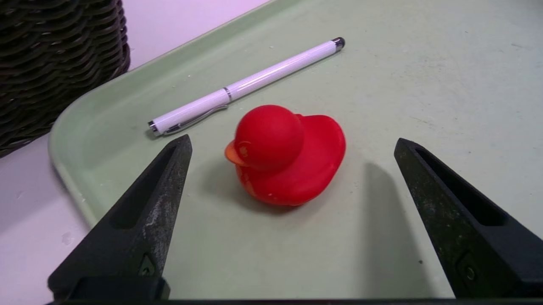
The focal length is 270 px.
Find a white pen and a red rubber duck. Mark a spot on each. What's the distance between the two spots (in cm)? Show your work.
White pen: at (180, 119), depth ≈ 15.1 cm
Red rubber duck: at (300, 153), depth ≈ 12.4 cm
Gap across the image ≈ 6.6 cm
Depth gap = 15.1 - 12.4 = 2.7 cm
Distance = √(gap across the image² + depth gap²) = √(6.6² + 2.7²) = 7.1 cm
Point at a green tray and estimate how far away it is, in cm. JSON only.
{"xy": [430, 79], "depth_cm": 17.0}
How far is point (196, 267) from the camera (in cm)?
12.7
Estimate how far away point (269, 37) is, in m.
0.187
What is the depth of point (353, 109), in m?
0.162
